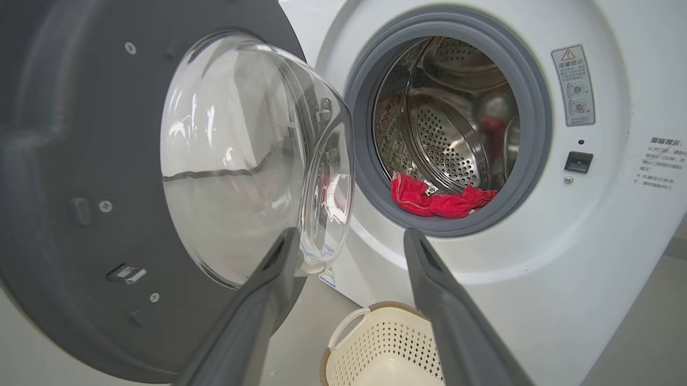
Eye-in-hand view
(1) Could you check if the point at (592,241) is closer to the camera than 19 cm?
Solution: no
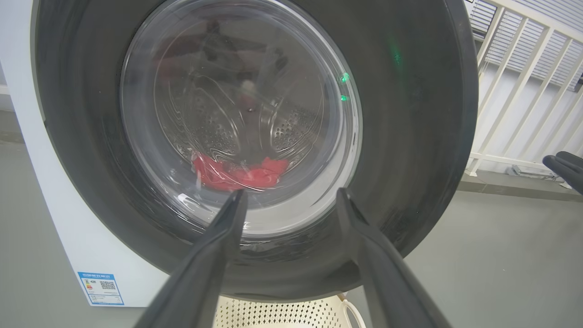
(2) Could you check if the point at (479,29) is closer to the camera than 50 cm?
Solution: no
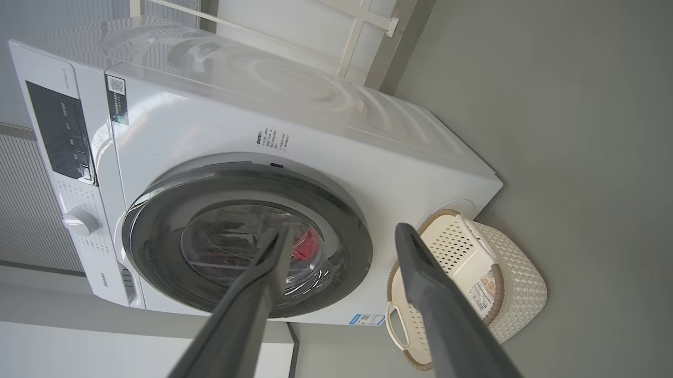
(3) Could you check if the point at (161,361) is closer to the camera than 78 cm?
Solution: no
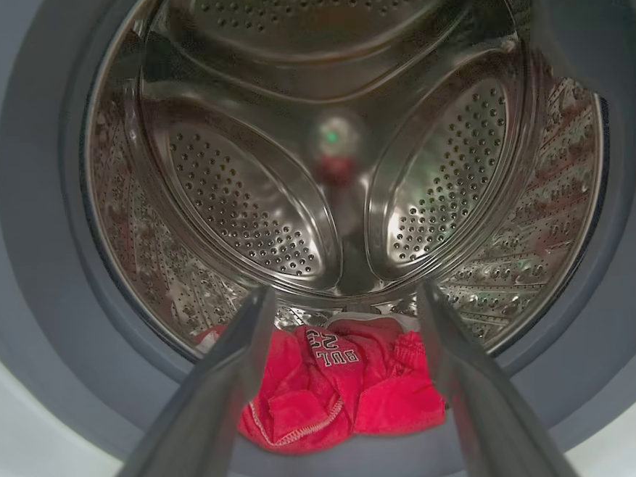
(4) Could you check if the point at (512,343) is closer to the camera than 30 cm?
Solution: yes
